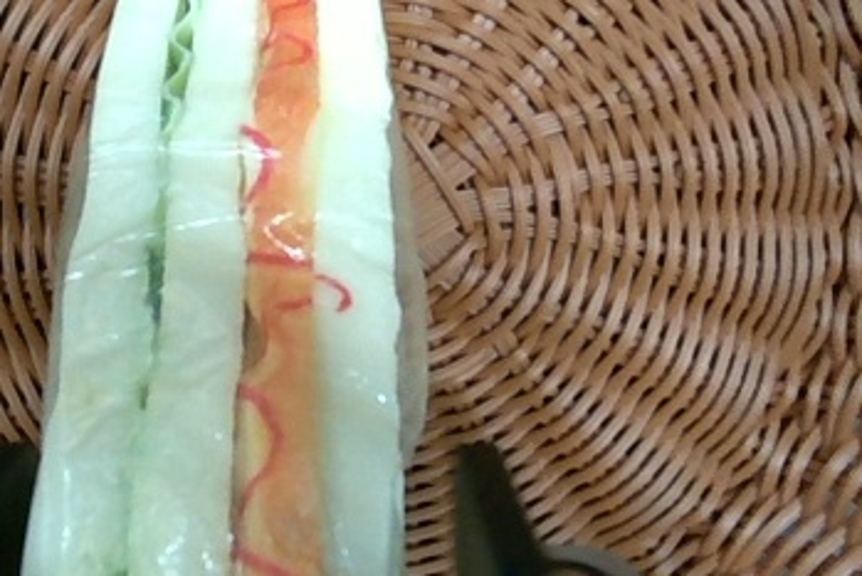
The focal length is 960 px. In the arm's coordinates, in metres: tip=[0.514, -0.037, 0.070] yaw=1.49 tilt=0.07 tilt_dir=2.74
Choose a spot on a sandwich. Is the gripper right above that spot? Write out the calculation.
Sandwich: at (228, 362)
Going straight down, the gripper lands at: (251, 480)
Gap right in the image ≈ -0.001 m
Gap up in the image ≈ 0.030 m
Image right, in the arm's axes = (cos(yaw), sin(yaw)) = (cos(1.49), sin(1.49)) = (0.081, 0.997)
Image up, in the arm's axes = (-sin(yaw), cos(yaw)) = (-0.997, 0.081)
Move = gap right × image right + gap up × image up = -0.001 × (0.081, 0.997) + 0.030 × (-0.997, 0.081) = (-0.030, 0.001) m
Target = tip + move = (0.514, -0.037) + (-0.030, 0.001) = (0.484, -0.036) m
Length of the move = √((-0.030)² + 0.001²) = 0.030 m
Lined up (within 0.02 m)? 0.030 ≥ 0.02, so no
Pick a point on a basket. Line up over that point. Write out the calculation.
Basket: at (764, 60)
Going straight down, the gripper lands at: (251, 480)
Gap right in the image ≈ 0.114 m
Gap up in the image ≈ 0.071 m
Image right, in the arm's axes = (cos(yaw), sin(yaw)) = (cos(1.49), sin(1.49)) = (0.081, 0.997)
Image up, in the arm's axes = (-sin(yaw), cos(yaw)) = (-0.997, 0.081)
Move = gap right × image right + gap up × image up = 0.114 × (0.081, 0.997) + 0.071 × (-0.997, 0.081) = (-0.062, 0.119) m
Target = tip + move = (0.514, -0.037) + (-0.062, 0.119) = (0.452, 0.082) m
Length of the move = √((-0.062)² + 0.119²) = 0.134 m
Lined up before the move (within 0.02 m)? 0.134 ≥ 0.02, so no
